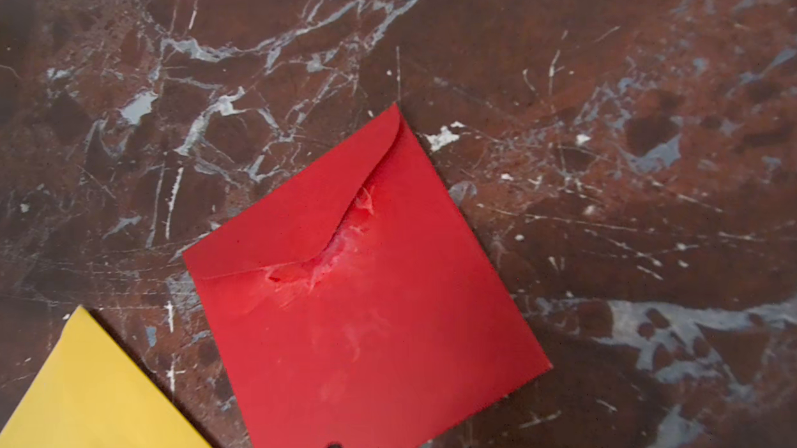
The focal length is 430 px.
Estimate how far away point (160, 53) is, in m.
0.223
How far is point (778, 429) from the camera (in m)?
0.126
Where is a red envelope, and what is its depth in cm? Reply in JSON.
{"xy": [371, 330], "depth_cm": 16.0}
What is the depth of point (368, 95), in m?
0.186
